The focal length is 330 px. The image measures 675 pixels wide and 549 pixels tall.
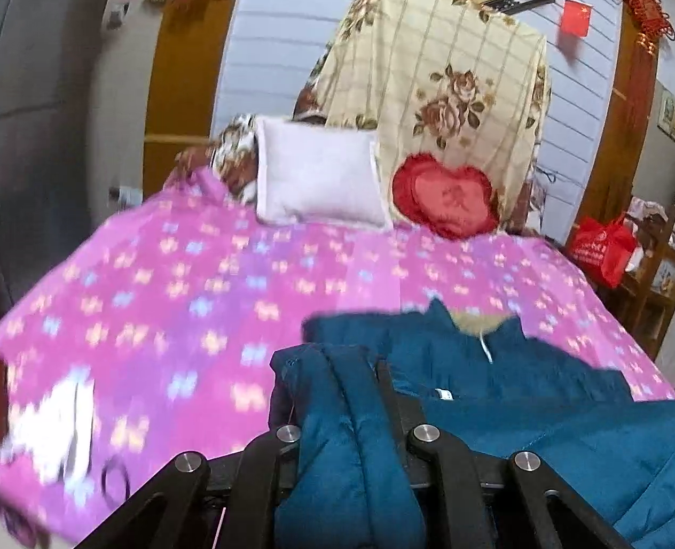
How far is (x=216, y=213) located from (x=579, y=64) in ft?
5.635

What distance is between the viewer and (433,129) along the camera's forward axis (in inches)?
45.50

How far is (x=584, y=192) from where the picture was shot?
129.6cm

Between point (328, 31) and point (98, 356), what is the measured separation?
4.316 ft

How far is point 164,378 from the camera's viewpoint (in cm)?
35.0

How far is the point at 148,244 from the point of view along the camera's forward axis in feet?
2.016

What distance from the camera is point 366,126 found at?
1107 millimetres

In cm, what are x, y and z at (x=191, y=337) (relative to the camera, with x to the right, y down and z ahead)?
(-20.8, 8.6, 42.9)

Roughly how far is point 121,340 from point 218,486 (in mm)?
426

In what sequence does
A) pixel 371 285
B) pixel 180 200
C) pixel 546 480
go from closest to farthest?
pixel 546 480 < pixel 371 285 < pixel 180 200

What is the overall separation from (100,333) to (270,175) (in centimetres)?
66.9

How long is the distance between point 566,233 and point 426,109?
995mm

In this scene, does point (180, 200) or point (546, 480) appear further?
point (180, 200)

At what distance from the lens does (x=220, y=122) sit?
1.233 meters

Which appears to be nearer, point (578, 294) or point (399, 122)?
point (578, 294)

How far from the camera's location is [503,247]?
1.101m

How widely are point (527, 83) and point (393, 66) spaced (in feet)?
1.794

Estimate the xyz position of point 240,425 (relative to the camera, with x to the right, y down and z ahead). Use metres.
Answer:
(-0.108, 0.162, 0.320)

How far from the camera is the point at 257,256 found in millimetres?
678

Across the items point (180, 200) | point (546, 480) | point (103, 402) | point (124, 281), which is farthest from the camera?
point (180, 200)

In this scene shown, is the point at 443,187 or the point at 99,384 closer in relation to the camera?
the point at 99,384

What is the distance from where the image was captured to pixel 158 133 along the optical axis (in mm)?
1212

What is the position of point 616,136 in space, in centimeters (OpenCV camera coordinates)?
(142.1, -74.7, 112.8)
